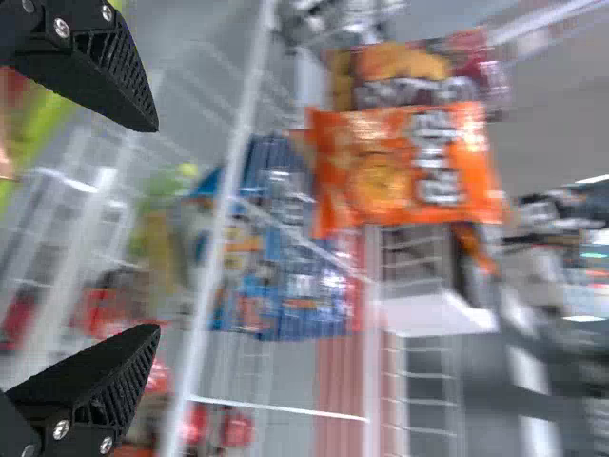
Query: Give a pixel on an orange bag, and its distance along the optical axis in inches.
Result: 401,171, 17in
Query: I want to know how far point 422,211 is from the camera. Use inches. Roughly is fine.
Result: 17
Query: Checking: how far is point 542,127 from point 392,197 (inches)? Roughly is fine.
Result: 67
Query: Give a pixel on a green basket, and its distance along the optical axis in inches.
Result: not in this picture
